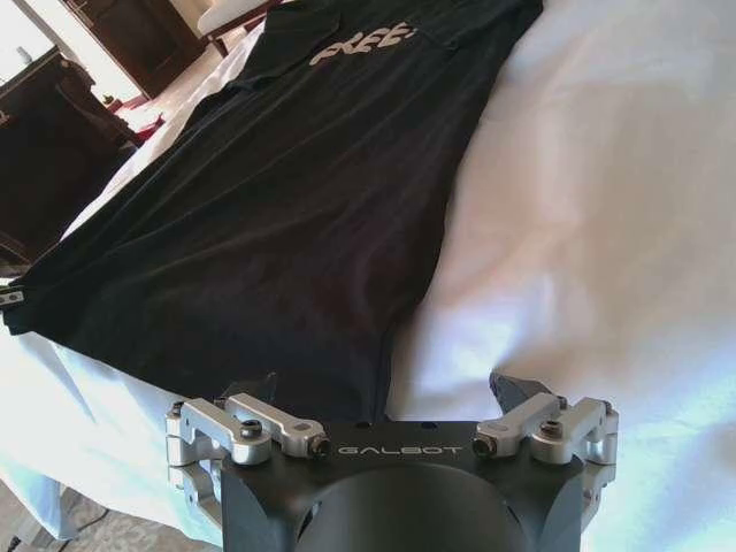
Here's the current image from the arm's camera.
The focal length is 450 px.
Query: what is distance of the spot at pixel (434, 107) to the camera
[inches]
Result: Around 14.4 in
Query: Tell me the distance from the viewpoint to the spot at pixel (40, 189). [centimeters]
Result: Around 285.5 cm
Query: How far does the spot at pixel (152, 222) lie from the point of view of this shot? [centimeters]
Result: Around 48.0 cm
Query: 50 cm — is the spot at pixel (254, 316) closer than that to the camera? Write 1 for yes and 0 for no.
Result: 1
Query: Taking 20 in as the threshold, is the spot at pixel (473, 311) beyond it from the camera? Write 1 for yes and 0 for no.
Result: 0
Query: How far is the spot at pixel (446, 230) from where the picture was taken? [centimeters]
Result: Around 27.1 cm
